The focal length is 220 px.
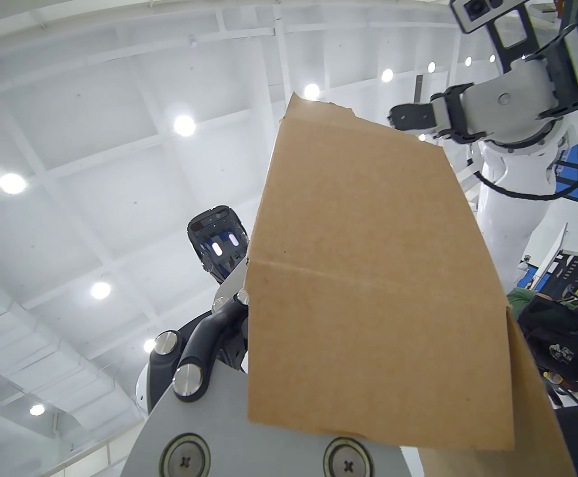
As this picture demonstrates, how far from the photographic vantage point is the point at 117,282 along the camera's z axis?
3948mm

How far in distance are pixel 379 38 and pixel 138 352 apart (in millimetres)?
8121

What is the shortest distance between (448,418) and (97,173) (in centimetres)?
435.7

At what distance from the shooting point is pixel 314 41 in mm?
3627

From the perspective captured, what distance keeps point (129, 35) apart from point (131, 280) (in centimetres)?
391.8

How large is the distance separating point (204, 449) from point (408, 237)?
75 mm

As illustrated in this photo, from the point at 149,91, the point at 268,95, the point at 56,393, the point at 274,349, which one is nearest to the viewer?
the point at 274,349

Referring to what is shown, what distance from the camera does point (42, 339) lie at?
3.60m

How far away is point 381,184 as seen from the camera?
73mm

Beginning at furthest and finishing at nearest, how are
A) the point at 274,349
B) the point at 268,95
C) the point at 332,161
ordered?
the point at 268,95 > the point at 332,161 > the point at 274,349

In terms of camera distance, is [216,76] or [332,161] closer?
[332,161]

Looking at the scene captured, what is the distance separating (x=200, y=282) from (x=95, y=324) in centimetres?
208.2

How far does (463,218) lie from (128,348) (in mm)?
5987

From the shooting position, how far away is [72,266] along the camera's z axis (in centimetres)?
360.5

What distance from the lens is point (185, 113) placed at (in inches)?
135.47

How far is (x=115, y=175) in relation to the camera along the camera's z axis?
3398 millimetres

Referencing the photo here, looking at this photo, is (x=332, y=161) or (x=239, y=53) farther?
(x=239, y=53)

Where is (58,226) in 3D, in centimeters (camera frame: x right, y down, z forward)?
(-341.0, -3.5, 333.6)

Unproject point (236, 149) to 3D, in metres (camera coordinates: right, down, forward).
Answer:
(-0.681, -1.417, 3.863)

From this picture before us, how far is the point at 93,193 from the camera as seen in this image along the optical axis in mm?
3372

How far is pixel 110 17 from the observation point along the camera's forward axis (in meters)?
2.68

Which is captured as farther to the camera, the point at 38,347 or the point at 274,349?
the point at 38,347

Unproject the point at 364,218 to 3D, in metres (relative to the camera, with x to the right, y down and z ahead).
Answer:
(0.027, -0.003, 0.064)
